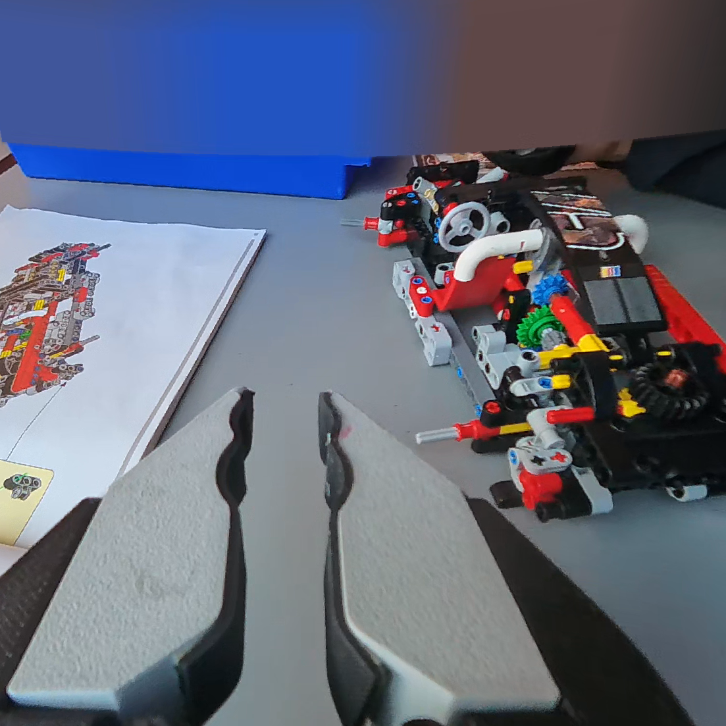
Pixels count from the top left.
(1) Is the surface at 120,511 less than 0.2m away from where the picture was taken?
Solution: Yes
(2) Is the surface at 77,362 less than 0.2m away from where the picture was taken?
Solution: No
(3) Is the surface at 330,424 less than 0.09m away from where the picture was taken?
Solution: No
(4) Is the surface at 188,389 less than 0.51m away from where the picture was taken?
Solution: Yes
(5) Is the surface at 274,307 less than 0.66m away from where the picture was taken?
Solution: Yes
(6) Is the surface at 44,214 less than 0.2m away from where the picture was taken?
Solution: No
